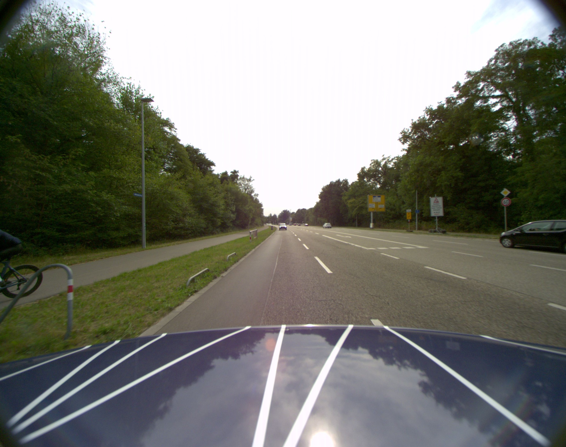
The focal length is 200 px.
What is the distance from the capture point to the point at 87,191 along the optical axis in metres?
9.49

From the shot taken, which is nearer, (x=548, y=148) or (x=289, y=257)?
(x=289, y=257)

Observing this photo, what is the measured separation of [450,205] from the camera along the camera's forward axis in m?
26.0

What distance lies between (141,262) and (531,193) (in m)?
28.5

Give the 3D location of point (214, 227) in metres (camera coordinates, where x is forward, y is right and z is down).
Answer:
(25.76, -9.06, 0.22)

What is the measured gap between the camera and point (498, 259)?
818cm

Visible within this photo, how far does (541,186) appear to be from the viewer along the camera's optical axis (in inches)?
599

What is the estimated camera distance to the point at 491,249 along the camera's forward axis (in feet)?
35.8

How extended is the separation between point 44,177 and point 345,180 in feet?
264

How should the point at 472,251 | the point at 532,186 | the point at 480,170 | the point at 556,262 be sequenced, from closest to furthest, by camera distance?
the point at 556,262 < the point at 472,251 < the point at 532,186 < the point at 480,170

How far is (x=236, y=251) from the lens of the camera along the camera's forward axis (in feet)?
40.5

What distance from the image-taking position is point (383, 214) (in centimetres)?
4065

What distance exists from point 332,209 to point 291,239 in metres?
58.9

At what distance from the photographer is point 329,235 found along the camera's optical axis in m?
25.1

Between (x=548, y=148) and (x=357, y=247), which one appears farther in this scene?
(x=548, y=148)

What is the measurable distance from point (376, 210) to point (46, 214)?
3960 centimetres

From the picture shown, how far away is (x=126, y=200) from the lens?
42.5 ft

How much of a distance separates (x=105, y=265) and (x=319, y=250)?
10126 mm

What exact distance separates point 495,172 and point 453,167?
4716 millimetres

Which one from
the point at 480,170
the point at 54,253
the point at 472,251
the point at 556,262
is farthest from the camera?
the point at 480,170

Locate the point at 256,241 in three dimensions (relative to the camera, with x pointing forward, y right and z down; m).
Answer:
(18.72, -2.63, 1.47)

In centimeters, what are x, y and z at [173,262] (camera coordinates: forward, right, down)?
(857, -475, 157)

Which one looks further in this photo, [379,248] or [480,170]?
[480,170]
